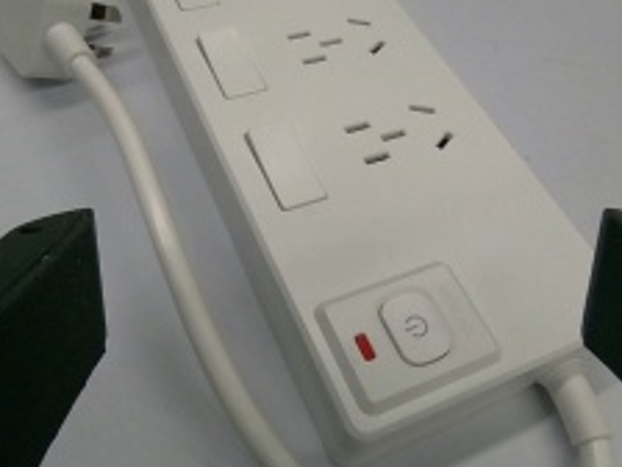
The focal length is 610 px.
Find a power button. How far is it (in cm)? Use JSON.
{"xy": [409, 312], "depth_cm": 14.6}
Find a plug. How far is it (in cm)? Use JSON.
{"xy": [43, 1], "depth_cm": 18.6}
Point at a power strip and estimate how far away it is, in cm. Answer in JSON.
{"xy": [415, 248], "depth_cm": 15.9}
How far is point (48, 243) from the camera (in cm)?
8.7
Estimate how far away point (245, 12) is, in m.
0.205
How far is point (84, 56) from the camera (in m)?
0.184
